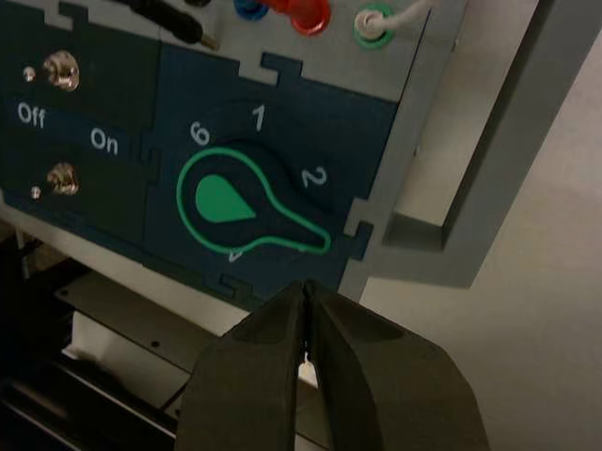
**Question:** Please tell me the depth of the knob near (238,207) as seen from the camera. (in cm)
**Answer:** about 15.1 centimetres

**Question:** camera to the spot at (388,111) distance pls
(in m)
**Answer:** about 0.143 metres

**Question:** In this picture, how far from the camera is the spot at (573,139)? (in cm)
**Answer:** about 20.4 centimetres

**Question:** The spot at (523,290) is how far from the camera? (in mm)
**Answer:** about 237 millimetres

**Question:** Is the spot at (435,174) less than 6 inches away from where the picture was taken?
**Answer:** no

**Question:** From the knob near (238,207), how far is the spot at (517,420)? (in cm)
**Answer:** about 24.3 centimetres

